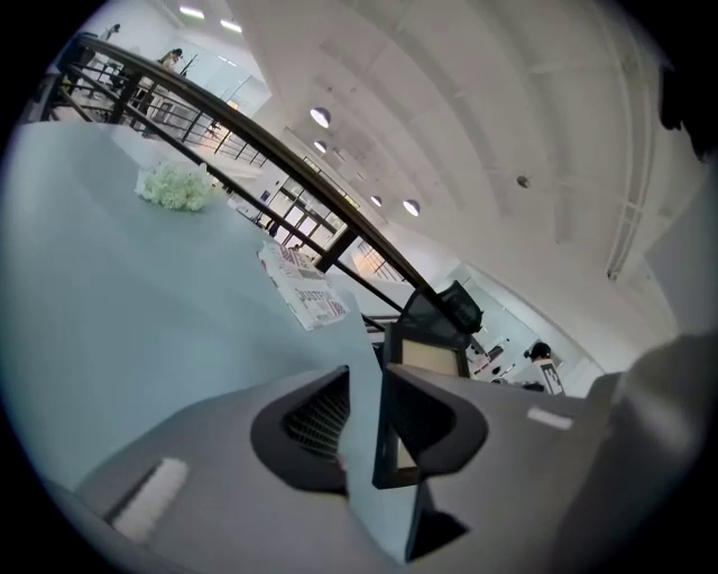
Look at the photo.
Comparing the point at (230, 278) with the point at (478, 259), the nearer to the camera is the point at (230, 278).
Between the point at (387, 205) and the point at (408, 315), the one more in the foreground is the point at (408, 315).
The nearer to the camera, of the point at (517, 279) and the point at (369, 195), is the point at (517, 279).
